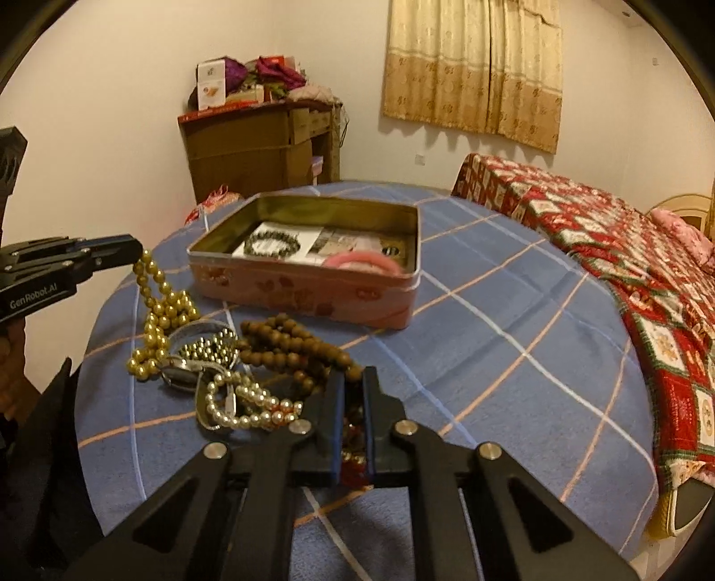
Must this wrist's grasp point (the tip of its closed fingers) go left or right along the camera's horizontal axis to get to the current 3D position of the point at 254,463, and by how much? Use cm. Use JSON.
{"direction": "left", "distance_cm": 2.8}

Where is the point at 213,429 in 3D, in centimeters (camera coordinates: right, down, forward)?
(-7.6, 7.0, 12.8)

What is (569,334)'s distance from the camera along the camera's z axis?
192 mm

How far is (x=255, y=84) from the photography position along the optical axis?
1.037 meters

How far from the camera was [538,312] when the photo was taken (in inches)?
8.59

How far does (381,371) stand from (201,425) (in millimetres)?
122

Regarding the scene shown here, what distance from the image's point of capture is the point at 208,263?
20.6cm

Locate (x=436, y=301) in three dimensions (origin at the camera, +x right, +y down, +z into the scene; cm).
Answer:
(7.7, -0.3, 23.4)

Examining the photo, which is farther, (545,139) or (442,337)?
(545,139)

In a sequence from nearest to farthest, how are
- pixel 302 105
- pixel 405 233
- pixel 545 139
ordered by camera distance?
1. pixel 405 233
2. pixel 302 105
3. pixel 545 139

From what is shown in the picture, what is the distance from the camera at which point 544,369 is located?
169 millimetres

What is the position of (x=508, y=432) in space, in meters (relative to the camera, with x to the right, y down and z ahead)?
(0.099, 0.079, 0.135)

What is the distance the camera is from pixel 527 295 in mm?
239

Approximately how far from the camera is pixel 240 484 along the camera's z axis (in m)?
0.063

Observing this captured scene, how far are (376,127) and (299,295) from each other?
222.3 centimetres

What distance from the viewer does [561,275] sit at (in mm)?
259

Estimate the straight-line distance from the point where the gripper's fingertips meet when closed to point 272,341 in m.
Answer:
0.047

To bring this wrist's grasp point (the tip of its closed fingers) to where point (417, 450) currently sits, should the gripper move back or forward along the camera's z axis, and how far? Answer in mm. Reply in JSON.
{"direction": "back", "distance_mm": 62}

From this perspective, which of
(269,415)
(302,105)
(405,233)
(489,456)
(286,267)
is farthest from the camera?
(302,105)

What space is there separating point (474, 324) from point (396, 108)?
2149mm

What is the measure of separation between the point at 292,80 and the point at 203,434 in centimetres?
174.7

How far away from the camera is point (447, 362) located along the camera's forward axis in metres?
0.182

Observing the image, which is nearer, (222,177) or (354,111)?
(222,177)

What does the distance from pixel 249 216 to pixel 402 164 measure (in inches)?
84.23

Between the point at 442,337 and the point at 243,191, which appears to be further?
the point at 243,191

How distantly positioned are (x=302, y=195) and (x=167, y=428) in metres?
0.280

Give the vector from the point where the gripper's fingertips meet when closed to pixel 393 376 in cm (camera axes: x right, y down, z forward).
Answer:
(2.8, 1.0, 4.5)
